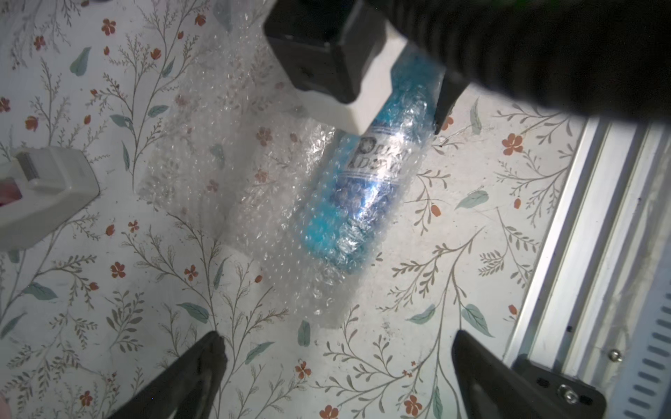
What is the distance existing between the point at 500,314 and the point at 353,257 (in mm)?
147

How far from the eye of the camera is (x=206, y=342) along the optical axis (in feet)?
0.281

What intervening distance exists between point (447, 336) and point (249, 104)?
10.89 inches

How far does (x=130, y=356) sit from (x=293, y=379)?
0.169m

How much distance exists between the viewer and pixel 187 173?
0.236 m

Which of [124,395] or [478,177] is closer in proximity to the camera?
[478,177]

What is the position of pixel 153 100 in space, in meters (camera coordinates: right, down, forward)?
(-0.185, -0.105, 0.240)

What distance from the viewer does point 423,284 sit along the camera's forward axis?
8.44 inches

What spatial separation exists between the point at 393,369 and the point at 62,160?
0.363 metres

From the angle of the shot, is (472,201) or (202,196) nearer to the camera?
(472,201)

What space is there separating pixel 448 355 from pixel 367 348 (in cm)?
7.3

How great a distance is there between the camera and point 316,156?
8.84 inches

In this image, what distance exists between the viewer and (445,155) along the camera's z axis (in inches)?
8.43

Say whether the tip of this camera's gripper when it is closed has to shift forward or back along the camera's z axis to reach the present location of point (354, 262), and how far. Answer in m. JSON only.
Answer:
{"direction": "forward", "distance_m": 0.082}

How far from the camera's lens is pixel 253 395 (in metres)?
0.227

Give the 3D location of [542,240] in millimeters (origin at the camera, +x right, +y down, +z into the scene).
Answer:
(182, 25, 206)

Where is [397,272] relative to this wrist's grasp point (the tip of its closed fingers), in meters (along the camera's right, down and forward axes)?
(0.057, 0.004, 0.121)

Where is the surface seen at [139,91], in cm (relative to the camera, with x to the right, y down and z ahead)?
(-20.1, -11.4, 24.1)

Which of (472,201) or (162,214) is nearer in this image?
(472,201)

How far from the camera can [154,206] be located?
0.781 feet

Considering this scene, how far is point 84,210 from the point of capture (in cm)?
24.5

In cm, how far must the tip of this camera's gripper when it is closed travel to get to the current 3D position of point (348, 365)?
15.2

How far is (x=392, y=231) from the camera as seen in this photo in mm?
217

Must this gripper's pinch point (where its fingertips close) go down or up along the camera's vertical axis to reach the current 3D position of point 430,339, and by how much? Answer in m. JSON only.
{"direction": "down", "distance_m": 0.061}

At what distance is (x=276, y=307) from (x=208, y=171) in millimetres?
142
